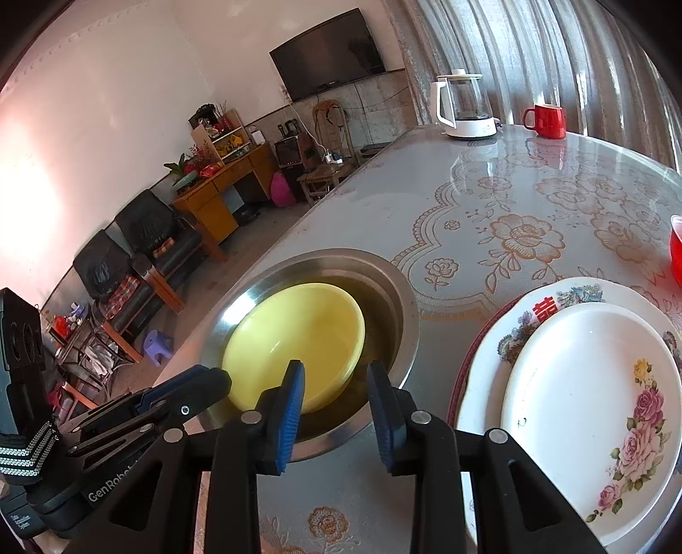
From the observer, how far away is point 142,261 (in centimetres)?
187.7

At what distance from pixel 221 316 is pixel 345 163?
2075mm

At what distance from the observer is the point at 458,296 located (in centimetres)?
20.7

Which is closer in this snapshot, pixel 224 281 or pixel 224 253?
pixel 224 281

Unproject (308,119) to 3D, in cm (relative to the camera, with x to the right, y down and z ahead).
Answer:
(-24.4, -165.2, 200.6)

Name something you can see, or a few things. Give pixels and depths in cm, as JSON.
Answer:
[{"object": "worktop", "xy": [490, 212], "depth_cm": 26.9}]

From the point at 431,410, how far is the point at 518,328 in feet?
0.250

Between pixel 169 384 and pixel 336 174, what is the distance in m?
2.031

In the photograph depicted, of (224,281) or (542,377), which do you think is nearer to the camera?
(542,377)

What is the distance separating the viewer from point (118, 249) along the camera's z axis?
1856 mm

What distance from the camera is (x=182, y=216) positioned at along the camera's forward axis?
2.203 m

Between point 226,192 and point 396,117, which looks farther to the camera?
point 226,192

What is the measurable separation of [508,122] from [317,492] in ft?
6.349

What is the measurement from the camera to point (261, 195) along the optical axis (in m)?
2.746

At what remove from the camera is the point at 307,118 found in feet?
6.577

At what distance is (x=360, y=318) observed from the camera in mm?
170

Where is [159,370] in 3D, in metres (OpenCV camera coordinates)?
(-1.355, 0.562, 1.634)

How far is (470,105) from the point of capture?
1.352 ft
